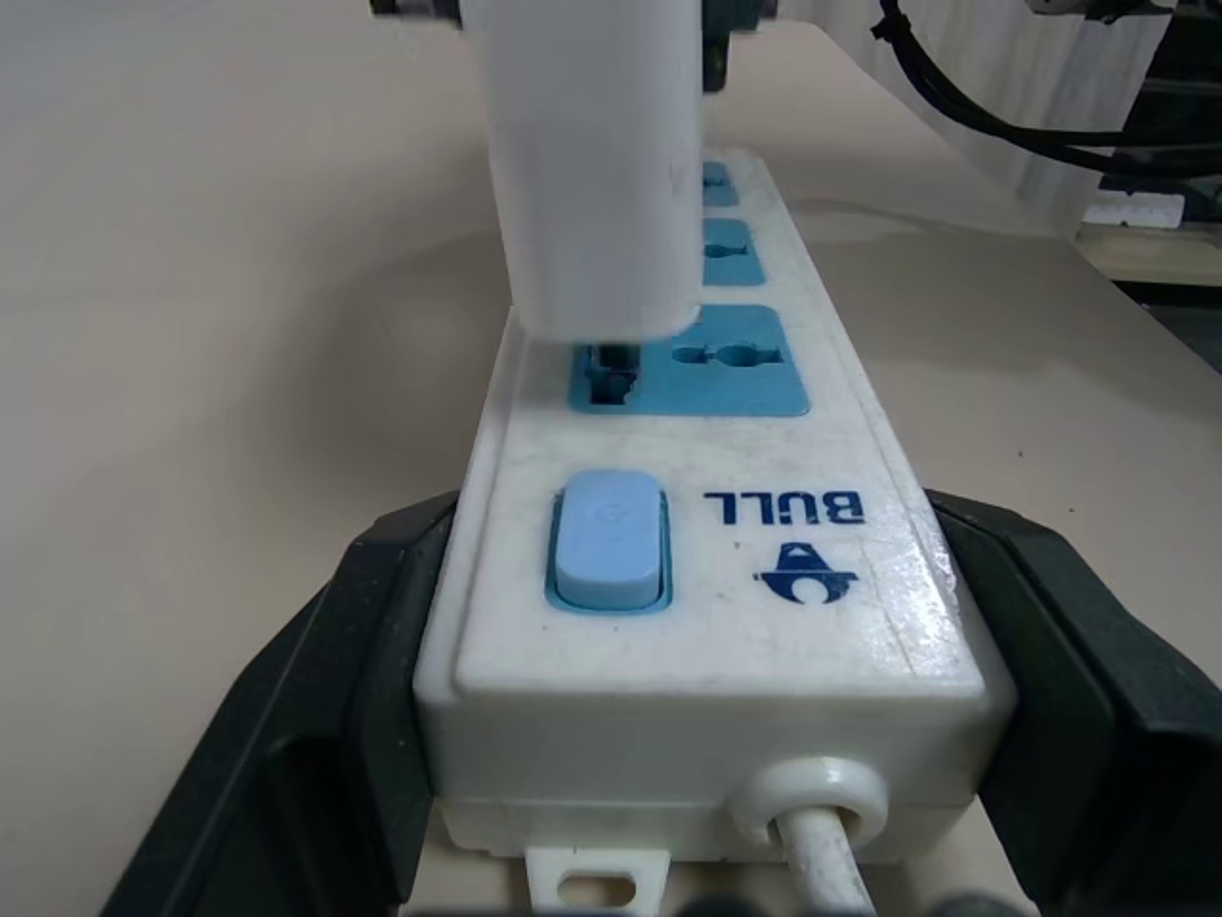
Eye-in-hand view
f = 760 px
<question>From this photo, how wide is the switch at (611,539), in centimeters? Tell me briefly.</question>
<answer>A grasp on the switch at (611,539) requires a jaw opening of about 1.1 cm.</answer>
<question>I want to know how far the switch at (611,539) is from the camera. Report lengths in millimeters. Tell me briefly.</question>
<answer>The z-distance from the camera to the switch at (611,539) is 79 mm.</answer>
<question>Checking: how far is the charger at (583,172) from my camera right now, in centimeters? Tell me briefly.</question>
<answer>Relative to the camera, the charger at (583,172) sits at a depth of 6.7 cm.</answer>
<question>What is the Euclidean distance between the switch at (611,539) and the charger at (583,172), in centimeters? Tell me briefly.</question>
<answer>Measured point to point, the switch at (611,539) and the charger at (583,172) are 3.6 cm apart.</answer>
